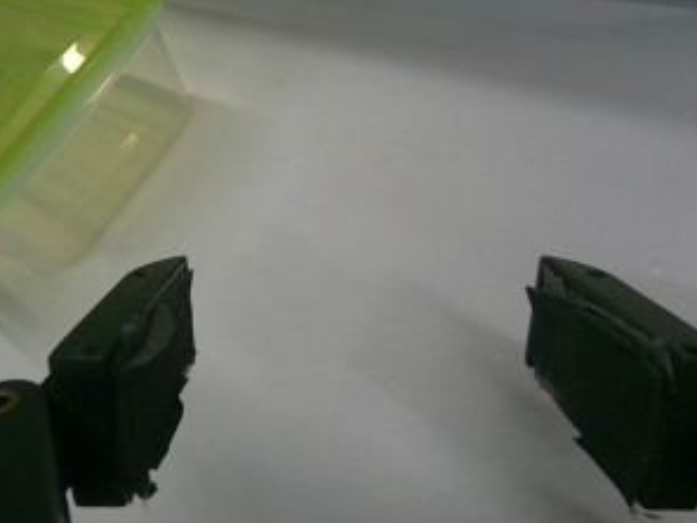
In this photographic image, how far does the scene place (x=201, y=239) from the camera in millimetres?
170

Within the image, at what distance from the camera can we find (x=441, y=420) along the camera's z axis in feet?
0.412

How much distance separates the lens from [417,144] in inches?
6.41

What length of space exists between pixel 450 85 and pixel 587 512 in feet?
0.414

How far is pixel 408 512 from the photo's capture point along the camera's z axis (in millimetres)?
118

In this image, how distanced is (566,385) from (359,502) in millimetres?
61

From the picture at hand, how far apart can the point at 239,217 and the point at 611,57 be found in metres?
0.125

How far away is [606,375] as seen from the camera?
0.076m

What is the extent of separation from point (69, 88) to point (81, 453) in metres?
0.112

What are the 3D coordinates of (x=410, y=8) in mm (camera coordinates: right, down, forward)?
(23, -94, 190)

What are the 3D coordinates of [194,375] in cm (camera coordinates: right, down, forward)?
(-4.5, 3.4, 14.8)

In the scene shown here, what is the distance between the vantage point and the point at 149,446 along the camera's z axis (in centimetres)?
7.5

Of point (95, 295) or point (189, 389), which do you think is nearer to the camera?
point (189, 389)

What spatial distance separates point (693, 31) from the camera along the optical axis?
6.07 inches

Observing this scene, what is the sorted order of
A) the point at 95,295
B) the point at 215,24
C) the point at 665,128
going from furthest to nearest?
1. the point at 215,24
2. the point at 95,295
3. the point at 665,128

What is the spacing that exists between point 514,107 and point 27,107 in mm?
145

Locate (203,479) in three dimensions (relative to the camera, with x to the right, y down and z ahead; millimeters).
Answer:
(-39, 58, 134)

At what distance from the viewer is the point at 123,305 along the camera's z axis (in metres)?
0.079

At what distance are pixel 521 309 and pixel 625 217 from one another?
1.43 inches

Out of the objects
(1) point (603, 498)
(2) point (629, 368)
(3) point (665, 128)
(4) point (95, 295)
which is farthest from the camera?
(4) point (95, 295)

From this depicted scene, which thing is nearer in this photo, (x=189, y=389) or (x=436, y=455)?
(x=436, y=455)

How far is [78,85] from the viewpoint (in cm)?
13.9

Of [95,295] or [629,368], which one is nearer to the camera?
[629,368]
